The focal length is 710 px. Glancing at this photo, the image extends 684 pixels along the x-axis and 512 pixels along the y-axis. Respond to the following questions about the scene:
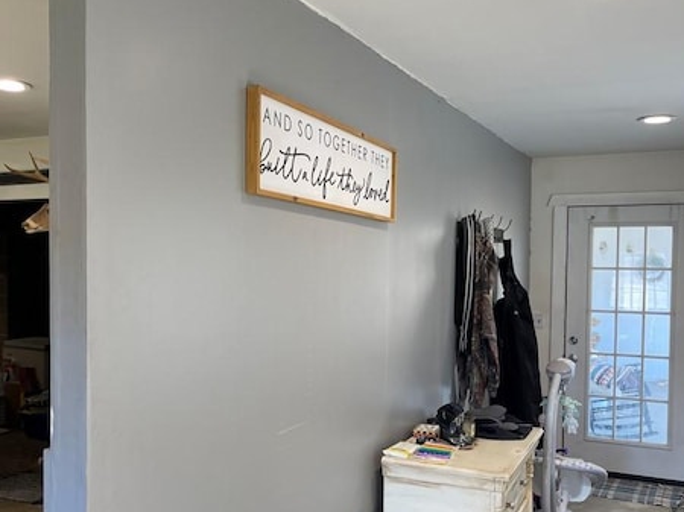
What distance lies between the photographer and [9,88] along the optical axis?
3.25 m

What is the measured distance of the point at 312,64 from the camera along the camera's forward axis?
219 cm

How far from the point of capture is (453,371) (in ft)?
11.6

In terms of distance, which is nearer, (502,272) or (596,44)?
(596,44)

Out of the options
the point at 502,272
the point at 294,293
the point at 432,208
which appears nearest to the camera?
the point at 294,293

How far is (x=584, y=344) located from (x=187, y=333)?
415 cm

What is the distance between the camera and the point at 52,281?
1382mm

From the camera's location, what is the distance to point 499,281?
4.19 meters

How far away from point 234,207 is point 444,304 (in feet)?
5.91

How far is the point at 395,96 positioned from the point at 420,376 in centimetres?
118

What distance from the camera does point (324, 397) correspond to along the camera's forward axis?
2.24m

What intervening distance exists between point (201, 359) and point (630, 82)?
7.73 ft

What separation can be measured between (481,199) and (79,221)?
295 cm

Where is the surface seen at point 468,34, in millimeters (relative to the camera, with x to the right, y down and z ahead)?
(429, -752, 2469)

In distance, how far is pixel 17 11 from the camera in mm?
2266

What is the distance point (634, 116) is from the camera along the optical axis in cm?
383

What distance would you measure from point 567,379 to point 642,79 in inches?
60.0

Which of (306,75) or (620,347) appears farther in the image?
(620,347)

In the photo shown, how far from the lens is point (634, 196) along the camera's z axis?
504 cm

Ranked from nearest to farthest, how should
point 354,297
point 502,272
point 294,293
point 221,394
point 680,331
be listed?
point 221,394
point 294,293
point 354,297
point 502,272
point 680,331

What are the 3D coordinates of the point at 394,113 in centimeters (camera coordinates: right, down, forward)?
(20, -56, 282)

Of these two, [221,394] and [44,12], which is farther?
[44,12]

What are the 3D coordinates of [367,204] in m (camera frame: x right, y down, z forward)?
(0.09, -0.18, 2.48)
